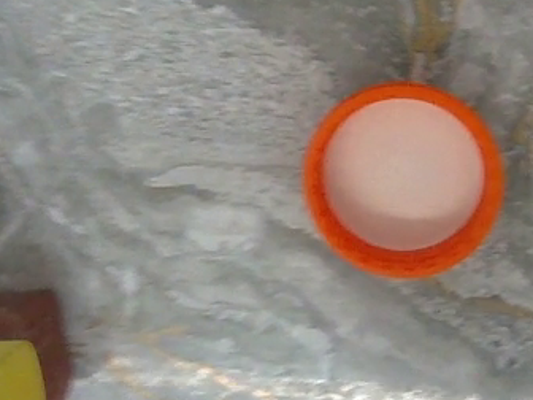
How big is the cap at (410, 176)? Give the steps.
Physical size ≈ 5.1 cm
Edge pixels: (316, 224), (492, 136)
Size in pixels = √((492 − 316)² + (224 − 136)²) = 197 px
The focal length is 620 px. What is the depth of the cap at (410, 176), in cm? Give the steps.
Distance from the camera = focal length × physical size ÷ size in pixels = 620 × 5.1 ÷ 197 = 16.1 cm
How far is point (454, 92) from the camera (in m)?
0.17
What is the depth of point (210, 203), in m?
0.19
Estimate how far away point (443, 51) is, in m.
0.17
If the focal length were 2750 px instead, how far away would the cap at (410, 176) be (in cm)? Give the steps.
Distance from the camera = focal length × physical size ÷ size in pixels = 2750 × 5.1 ÷ 197 = 71.2 cm
